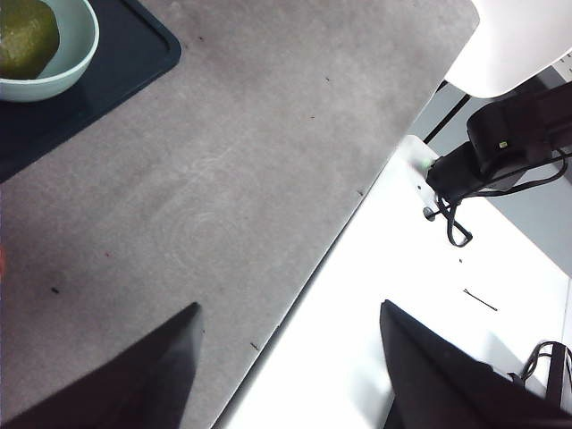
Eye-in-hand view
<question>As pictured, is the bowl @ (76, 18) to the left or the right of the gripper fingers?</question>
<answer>Left.</answer>
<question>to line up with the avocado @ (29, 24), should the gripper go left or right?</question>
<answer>Left.</answer>
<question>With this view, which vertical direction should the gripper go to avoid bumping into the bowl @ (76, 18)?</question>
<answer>Down.</answer>
